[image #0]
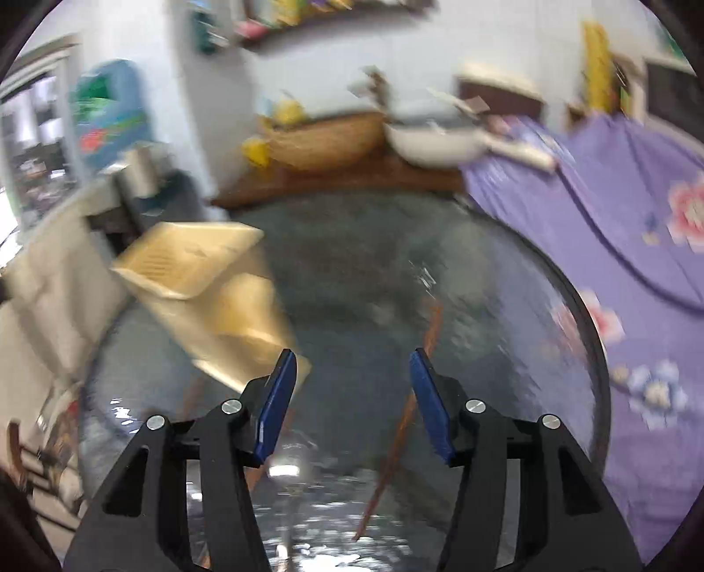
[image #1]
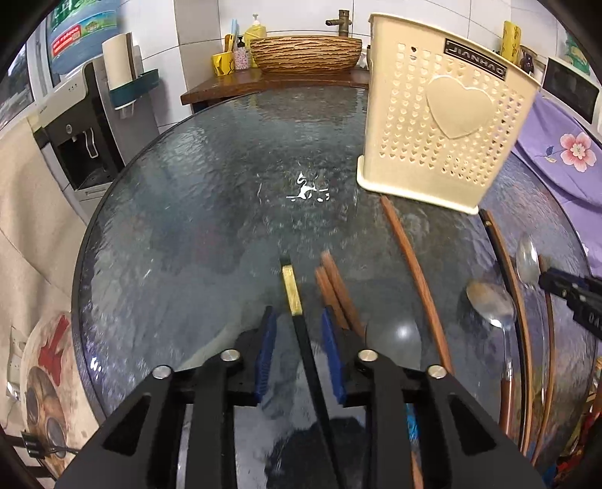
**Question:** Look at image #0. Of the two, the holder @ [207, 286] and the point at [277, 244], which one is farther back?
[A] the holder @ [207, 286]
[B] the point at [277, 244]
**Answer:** B

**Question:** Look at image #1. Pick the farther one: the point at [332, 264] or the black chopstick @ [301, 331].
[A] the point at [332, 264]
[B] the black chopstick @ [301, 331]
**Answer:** A

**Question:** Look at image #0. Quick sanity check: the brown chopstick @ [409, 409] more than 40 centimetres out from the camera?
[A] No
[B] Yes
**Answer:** A

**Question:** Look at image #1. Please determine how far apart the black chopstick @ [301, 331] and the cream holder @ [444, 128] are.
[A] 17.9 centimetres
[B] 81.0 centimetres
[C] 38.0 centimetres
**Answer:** A

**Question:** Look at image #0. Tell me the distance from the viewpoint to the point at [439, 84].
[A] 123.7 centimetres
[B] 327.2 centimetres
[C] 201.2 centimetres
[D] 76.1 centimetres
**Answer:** D

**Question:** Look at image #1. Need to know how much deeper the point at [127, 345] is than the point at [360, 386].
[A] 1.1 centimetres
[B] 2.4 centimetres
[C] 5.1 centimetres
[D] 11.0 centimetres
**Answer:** C

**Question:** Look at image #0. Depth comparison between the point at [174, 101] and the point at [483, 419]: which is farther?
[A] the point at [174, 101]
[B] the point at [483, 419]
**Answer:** A

